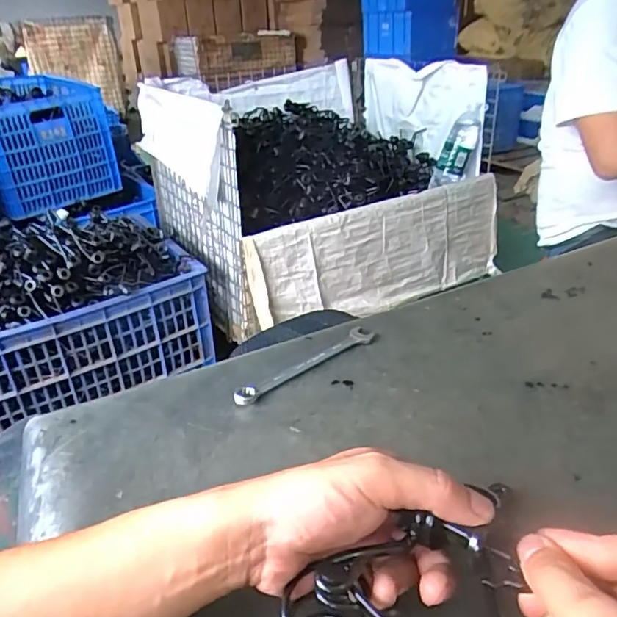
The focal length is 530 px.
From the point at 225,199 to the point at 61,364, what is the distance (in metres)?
0.60

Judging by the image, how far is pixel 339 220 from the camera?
1524mm

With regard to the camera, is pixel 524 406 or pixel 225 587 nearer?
pixel 225 587

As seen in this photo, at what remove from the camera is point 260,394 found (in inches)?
18.89

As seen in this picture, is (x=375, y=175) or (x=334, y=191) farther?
(x=375, y=175)

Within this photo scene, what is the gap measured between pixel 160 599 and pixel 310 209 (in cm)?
139.6

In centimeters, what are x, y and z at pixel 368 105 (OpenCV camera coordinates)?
(24.6, -83.3, 217.6)

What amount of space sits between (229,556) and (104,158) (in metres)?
2.03

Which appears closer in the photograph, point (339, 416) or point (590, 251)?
point (339, 416)

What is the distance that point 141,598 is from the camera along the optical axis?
0.27 metres

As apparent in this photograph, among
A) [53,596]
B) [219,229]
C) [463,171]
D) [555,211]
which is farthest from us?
[463,171]

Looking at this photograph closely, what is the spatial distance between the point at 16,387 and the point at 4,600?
1131 mm

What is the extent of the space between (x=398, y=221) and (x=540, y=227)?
52.0cm

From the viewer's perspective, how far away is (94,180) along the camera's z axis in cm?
201.8

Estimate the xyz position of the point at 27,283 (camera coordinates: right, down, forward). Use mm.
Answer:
(-691, -61, 1304)

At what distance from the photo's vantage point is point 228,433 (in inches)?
17.49

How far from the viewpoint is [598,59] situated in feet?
3.14

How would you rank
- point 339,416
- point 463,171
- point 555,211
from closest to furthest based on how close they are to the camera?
1. point 339,416
2. point 555,211
3. point 463,171

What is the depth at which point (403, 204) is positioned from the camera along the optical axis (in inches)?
64.64

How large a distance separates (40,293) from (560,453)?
1.26 metres

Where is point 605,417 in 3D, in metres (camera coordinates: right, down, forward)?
(0.248, 0.091, 0.442)

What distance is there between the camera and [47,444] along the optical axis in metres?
0.43

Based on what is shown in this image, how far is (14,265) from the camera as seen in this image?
1.32 meters
